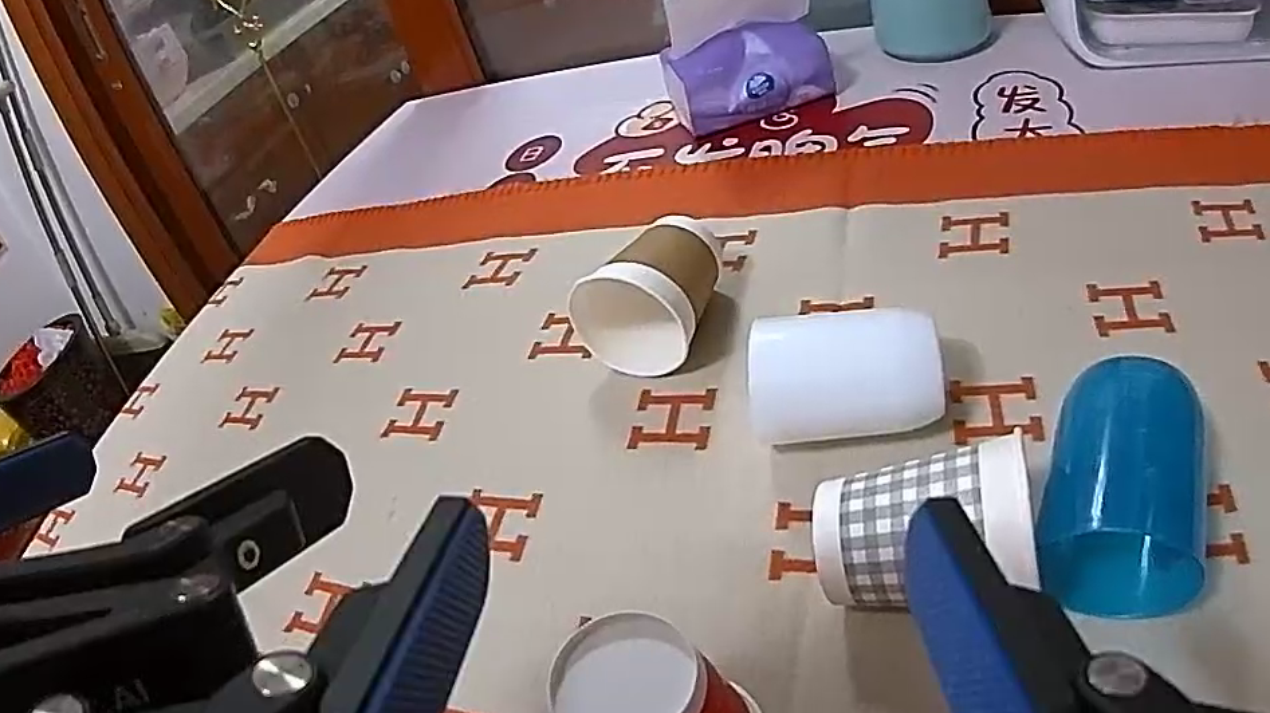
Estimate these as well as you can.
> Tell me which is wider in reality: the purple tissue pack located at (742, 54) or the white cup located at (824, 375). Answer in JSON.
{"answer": "purple tissue pack"}
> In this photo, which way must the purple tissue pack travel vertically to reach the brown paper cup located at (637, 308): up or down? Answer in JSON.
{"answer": "down"}
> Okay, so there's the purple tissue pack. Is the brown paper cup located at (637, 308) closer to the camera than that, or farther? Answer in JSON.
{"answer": "closer"}
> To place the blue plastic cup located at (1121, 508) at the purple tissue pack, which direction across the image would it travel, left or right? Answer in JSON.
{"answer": "left"}
